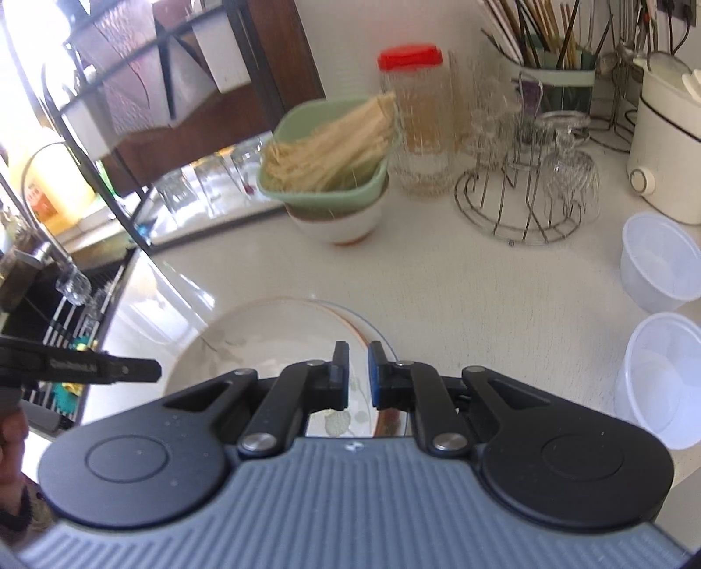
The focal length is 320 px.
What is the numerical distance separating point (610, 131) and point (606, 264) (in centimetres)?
37.7

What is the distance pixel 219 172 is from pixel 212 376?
1.032 feet

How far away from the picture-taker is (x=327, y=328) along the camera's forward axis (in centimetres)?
26.3

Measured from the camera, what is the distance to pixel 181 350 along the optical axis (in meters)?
0.32

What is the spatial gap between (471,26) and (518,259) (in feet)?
1.21

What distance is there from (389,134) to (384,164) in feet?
0.09

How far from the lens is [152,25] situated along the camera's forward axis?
0.23m

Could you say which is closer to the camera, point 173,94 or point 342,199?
point 342,199

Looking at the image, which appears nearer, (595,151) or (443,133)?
(443,133)

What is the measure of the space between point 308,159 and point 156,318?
284 millimetres

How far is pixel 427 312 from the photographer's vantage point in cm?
29.3

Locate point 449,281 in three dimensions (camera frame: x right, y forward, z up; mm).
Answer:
(93, 310, -14)

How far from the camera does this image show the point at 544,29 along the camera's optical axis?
30.2cm

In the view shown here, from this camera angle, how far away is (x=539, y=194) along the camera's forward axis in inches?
14.21

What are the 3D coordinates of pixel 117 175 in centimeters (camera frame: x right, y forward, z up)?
(-40.8, 42.9, 15.7)

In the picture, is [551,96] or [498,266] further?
[551,96]

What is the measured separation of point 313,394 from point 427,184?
1.131 ft

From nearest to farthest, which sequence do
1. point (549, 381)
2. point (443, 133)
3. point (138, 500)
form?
point (138, 500), point (549, 381), point (443, 133)

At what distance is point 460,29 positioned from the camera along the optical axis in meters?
0.38

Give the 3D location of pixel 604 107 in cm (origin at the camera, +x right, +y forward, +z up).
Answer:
(50.4, 44.5, 32.3)

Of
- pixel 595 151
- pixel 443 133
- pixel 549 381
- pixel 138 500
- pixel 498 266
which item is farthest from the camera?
pixel 595 151

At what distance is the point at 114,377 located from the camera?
147 mm

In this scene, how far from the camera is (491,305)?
0.923 ft
